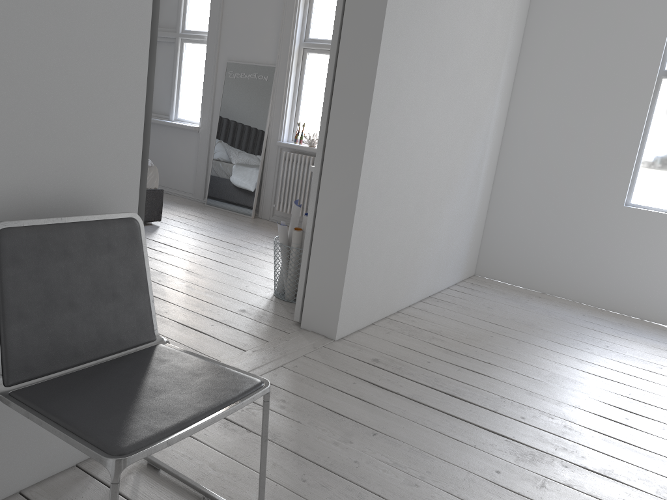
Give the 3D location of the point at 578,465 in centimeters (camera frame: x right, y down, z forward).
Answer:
(91, 81, 216)

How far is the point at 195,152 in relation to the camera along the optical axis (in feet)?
21.3

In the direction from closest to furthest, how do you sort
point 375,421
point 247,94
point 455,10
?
point 375,421
point 455,10
point 247,94

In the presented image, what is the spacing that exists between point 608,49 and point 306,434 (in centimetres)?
368

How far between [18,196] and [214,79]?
5093mm

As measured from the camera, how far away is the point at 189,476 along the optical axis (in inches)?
69.5

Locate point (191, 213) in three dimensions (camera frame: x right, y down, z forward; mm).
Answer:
(-1423, -349, 5802)

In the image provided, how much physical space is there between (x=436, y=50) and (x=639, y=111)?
1.89 metres

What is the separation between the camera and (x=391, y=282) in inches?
136

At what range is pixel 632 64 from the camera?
415 centimetres

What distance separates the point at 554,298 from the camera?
455cm

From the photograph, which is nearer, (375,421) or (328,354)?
(375,421)

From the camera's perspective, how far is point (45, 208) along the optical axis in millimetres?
1467

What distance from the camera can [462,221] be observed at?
171 inches

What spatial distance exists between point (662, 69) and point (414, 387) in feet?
10.3

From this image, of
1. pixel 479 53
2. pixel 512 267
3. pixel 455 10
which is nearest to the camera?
pixel 455 10

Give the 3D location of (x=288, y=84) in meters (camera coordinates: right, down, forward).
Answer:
(-0.44, -1.61, 5.72)

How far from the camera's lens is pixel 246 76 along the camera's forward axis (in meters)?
5.95

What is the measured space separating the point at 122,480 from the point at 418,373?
1.48 meters

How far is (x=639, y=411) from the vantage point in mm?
2706

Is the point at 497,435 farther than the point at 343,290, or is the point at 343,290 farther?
the point at 343,290

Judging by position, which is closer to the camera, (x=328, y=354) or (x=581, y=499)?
(x=581, y=499)

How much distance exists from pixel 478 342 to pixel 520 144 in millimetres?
2024
